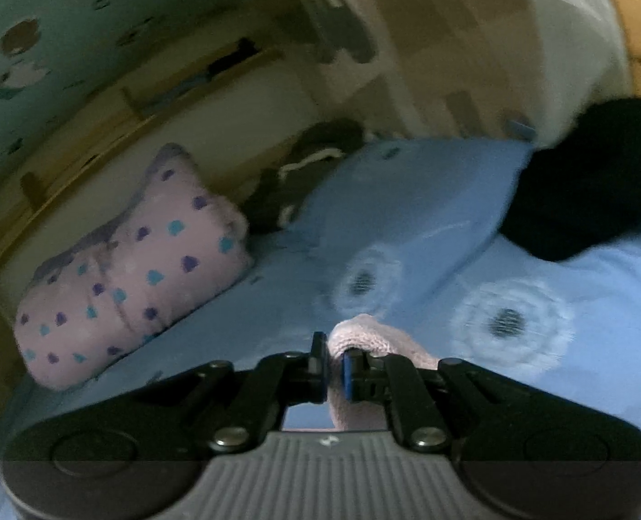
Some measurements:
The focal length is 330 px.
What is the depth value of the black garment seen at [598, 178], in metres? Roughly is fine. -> Close to 0.25 metres.
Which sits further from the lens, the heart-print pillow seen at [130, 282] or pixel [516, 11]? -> The heart-print pillow seen at [130, 282] lies farther out.
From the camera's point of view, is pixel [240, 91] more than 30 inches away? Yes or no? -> Yes.
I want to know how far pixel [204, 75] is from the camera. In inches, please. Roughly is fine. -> Somewhere near 42 inches.
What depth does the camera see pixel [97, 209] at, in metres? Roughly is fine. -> Maybe 1.23 metres.
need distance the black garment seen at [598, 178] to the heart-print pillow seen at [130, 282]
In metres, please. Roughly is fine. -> About 0.95 metres, straight-line.
